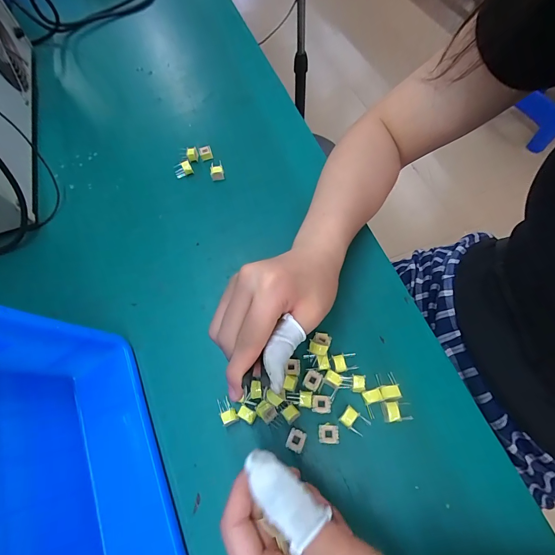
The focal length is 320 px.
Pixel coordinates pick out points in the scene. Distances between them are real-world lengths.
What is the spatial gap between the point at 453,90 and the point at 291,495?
1.104 feet

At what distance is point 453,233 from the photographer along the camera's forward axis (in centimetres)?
119.0

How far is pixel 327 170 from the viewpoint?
1.148 ft

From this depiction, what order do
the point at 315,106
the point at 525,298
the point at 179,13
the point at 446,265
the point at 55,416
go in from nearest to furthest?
the point at 55,416 → the point at 525,298 → the point at 446,265 → the point at 179,13 → the point at 315,106

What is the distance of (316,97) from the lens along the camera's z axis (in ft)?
5.188

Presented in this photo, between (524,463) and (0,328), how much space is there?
1.716ft

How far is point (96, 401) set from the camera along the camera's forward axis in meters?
0.294

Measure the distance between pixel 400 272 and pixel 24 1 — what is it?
2.606 feet

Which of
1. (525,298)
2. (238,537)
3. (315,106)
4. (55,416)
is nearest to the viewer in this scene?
(238,537)

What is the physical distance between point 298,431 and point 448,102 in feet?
1.058

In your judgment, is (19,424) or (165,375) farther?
(165,375)

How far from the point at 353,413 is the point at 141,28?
0.744m

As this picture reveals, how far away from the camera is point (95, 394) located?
29.5 cm

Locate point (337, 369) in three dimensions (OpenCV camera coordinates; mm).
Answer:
(55, 86, 295)

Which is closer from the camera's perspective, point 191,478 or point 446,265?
point 191,478

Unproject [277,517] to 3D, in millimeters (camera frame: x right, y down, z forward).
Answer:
(0, 132, 173)

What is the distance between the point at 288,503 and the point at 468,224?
1.245m

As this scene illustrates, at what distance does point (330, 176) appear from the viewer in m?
0.341

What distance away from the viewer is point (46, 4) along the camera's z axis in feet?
1.804

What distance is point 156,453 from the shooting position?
27.9 centimetres

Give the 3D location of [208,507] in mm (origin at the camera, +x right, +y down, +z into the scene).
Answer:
(-58, 191, 260)

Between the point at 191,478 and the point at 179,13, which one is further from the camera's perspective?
the point at 179,13

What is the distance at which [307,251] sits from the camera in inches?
10.36
